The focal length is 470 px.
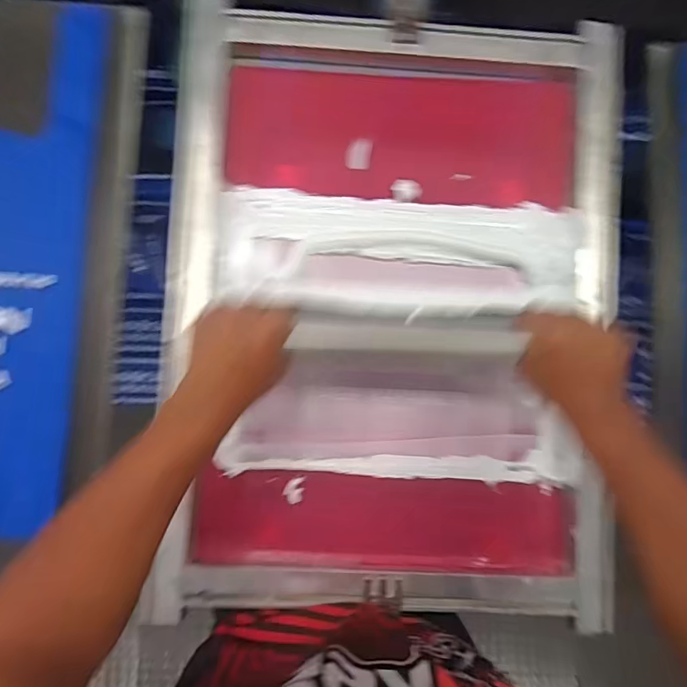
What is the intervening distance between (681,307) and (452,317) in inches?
10.49

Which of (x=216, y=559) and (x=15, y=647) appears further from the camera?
(x=216, y=559)

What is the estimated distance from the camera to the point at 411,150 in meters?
0.546

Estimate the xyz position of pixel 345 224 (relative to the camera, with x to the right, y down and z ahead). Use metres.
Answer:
(0.004, -0.135, 0.540)

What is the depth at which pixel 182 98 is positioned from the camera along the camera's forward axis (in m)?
0.524

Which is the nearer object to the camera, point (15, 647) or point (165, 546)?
point (15, 647)

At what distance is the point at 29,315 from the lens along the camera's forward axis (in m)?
0.542

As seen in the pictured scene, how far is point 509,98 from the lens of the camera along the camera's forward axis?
21.40 inches

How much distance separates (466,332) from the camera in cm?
51.1

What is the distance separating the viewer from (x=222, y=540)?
0.495 m

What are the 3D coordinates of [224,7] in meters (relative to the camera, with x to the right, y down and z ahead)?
(-0.128, -0.366, 0.526)

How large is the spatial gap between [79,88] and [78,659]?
0.565 m

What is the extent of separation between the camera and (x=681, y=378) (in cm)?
51.1

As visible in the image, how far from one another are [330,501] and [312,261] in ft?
0.875

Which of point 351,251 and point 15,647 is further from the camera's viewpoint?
point 351,251

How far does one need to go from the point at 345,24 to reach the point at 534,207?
30.0cm

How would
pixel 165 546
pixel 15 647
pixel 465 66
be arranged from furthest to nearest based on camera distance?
pixel 465 66 > pixel 165 546 > pixel 15 647

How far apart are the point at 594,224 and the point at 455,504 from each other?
0.349 meters

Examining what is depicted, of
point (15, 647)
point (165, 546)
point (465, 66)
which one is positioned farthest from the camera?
point (465, 66)

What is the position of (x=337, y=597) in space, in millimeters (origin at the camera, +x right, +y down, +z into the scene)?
(-5, 264, 481)

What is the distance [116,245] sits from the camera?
21.41 inches

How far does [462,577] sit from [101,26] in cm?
73.2

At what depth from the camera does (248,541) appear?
49.8 cm
